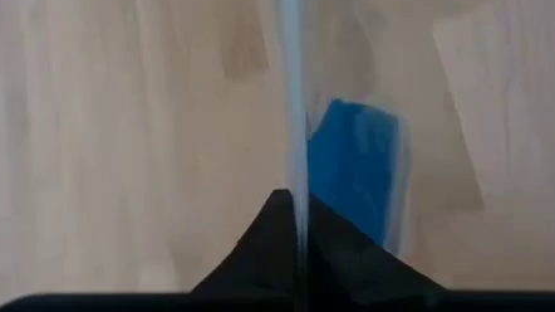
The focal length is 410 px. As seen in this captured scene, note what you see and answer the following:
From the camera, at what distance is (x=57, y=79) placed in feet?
1.454

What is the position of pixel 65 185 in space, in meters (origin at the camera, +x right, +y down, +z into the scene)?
(-0.226, 0.032, 0.423)

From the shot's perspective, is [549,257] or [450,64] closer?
[549,257]

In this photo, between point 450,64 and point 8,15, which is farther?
point 8,15

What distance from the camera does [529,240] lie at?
0.907ft

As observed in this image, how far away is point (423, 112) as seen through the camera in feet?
1.007

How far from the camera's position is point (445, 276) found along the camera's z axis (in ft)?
0.955

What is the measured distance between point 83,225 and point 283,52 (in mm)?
267

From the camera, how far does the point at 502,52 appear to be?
0.960ft

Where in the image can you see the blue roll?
(354, 167)

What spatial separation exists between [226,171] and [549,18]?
26.7 centimetres

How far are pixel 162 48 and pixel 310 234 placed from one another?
0.357m

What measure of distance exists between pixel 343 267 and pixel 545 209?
265 millimetres

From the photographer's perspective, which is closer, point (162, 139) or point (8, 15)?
point (162, 139)

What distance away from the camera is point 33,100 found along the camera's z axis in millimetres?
453

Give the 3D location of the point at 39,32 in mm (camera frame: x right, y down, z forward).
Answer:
(-284, -147, 461)

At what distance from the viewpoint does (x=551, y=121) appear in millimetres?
279

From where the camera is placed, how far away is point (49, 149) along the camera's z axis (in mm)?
437
